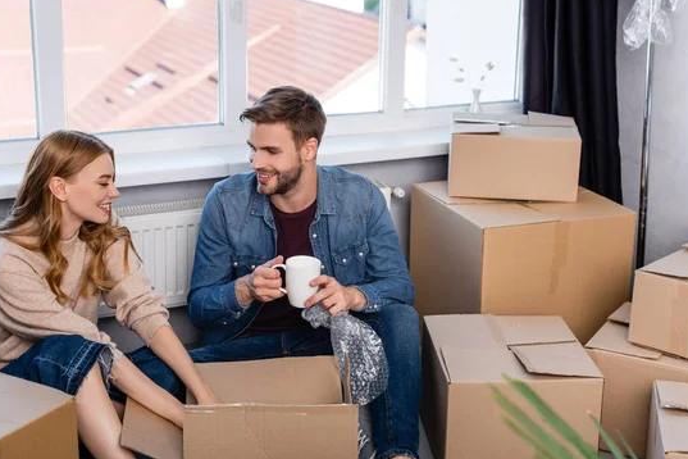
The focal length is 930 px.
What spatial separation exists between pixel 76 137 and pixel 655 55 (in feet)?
6.13

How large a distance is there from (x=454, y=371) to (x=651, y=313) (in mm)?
542

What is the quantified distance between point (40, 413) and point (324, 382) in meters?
0.65

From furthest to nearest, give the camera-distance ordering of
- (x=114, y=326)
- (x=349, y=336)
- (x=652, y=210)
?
1. (x=652, y=210)
2. (x=114, y=326)
3. (x=349, y=336)

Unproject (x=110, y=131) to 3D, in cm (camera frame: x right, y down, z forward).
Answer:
(-67, -28, 265)

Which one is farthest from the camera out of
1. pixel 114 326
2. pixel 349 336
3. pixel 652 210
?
pixel 652 210

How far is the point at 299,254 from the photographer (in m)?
2.43

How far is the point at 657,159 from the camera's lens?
3.04 m

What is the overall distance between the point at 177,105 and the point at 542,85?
118 cm

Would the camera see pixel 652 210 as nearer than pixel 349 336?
No

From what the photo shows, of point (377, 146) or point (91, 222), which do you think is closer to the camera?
point (91, 222)

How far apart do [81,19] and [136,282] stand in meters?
0.80

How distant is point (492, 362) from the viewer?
7.15 ft

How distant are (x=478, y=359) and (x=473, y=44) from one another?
1.38 m

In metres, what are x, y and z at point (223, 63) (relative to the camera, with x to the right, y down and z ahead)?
(-0.36, -0.49, 2.76)

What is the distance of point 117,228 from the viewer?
219cm

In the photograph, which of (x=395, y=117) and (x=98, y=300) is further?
(x=395, y=117)

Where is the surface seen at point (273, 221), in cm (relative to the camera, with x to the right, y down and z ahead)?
(-18, -2, 240)

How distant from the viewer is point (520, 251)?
254cm

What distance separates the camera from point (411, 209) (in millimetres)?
2924

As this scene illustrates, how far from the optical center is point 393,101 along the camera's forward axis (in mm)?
3082

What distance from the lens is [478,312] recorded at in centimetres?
257

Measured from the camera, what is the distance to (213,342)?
7.81 ft
